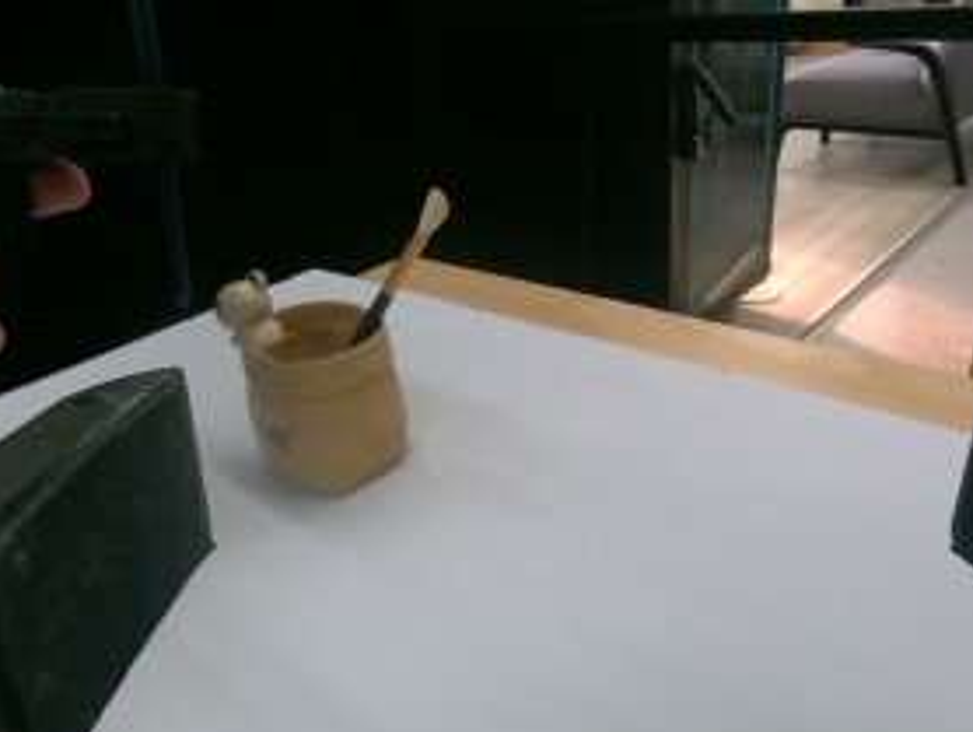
Operator: Imagine sliding the cup located at (323, 397) to where the brush located at (432, 215) is: how far left/right, up/down and forward/back does it go, by the camera's axes?
Robot: Right 5.0 centimeters, up 8.5 centimeters, forward 0.2 centimeters
Operator: Is the gripper opening of 5 centimeters too narrow to fit around the cup? Write 1 for yes and 0 for no.
Robot: 1
